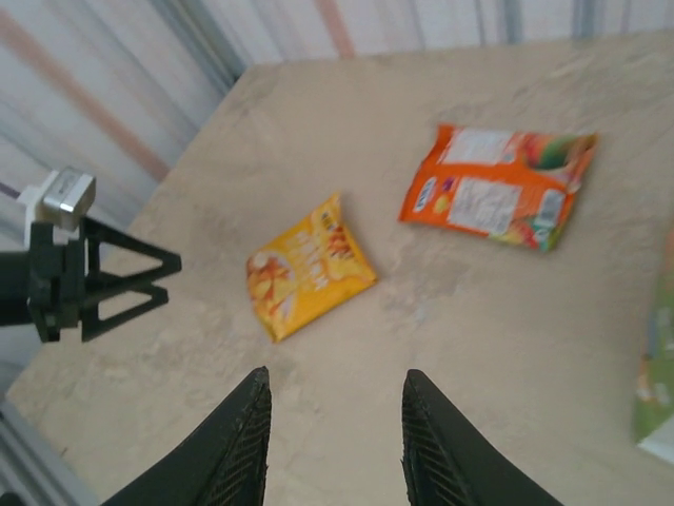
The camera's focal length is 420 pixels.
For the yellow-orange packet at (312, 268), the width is 13.7 cm.
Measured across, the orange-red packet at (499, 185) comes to 15.9 cm.
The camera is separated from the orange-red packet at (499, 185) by 40.5 cm.
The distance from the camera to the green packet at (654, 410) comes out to 23.7 cm.
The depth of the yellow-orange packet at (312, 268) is 45.9 cm.
